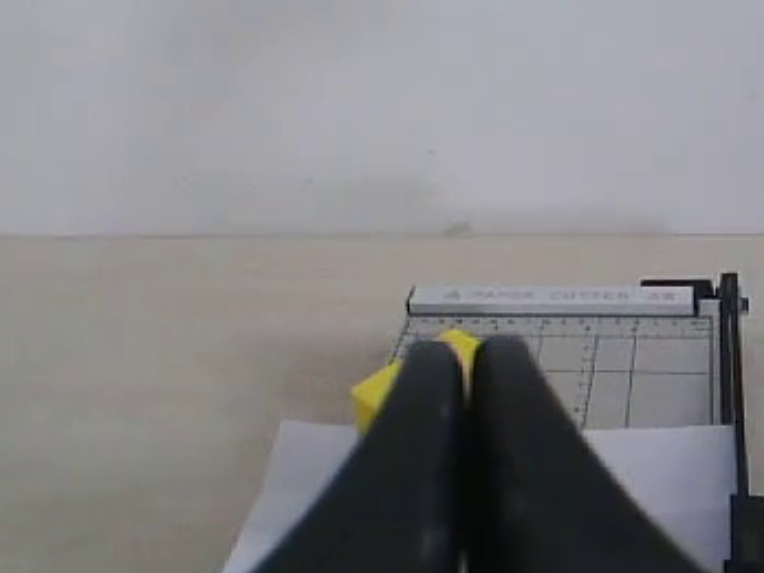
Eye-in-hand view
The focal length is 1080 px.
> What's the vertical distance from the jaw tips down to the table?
The drop is 30.0 centimeters.
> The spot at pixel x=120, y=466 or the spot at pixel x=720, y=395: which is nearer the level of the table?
It's the spot at pixel x=120, y=466.
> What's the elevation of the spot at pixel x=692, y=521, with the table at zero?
It's 3.7 centimeters up.
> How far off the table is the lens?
It's 37.6 centimeters up.
